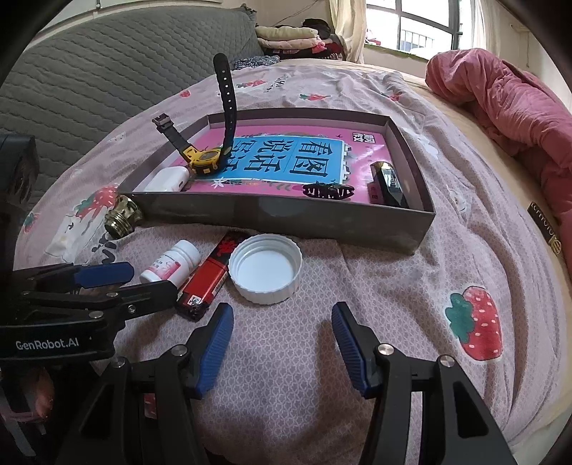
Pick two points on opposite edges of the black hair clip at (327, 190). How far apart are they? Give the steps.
Real size ≈ 4.3 cm
Opposite edges: (303, 188), (354, 193)
Apparent size = √((354 − 303)² + (193 − 188)²) = 51 px
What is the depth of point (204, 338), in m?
0.086
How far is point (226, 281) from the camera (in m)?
0.152
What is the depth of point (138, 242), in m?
0.180
